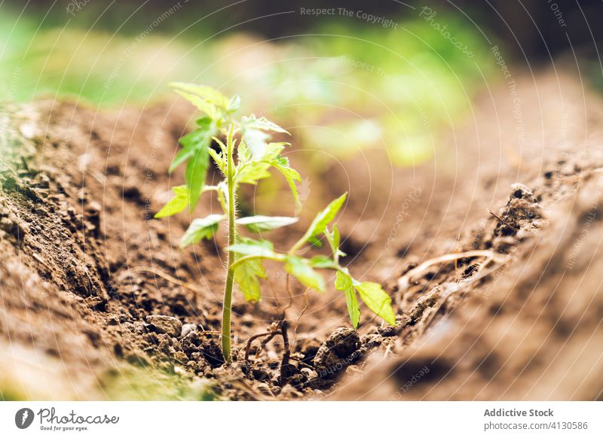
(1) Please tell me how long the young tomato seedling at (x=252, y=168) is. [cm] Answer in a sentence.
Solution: The span of the young tomato seedling at (x=252, y=168) along its longest direction is 15.3 cm.
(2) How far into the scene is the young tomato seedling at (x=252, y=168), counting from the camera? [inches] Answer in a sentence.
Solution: Measured from the camera, the young tomato seedling at (x=252, y=168) is 12.8 in away.
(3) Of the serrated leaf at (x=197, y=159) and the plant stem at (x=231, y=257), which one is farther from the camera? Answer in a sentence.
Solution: Of the plant stem at (x=231, y=257) and the serrated leaf at (x=197, y=159), the one with the larger depth is the plant stem.
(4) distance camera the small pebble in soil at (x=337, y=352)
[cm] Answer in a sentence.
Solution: In camera coordinates, the small pebble in soil at (x=337, y=352) has a depth of 35.4 cm.
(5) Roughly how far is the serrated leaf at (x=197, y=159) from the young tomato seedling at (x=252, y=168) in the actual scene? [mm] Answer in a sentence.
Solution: The estimated distance from the young tomato seedling at (x=252, y=168) to the serrated leaf at (x=197, y=159) is 43 mm.
